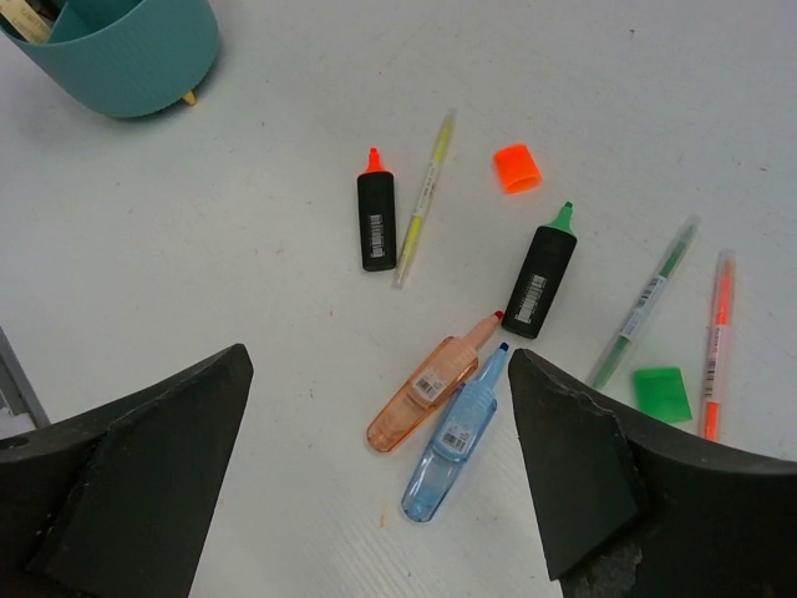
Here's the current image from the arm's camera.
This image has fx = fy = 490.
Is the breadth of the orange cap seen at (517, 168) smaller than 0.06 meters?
yes
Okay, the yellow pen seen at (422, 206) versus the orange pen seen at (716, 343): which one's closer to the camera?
the orange pen
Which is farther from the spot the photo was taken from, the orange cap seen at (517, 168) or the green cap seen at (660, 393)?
the orange cap
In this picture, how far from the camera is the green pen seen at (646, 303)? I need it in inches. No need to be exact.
12 inches
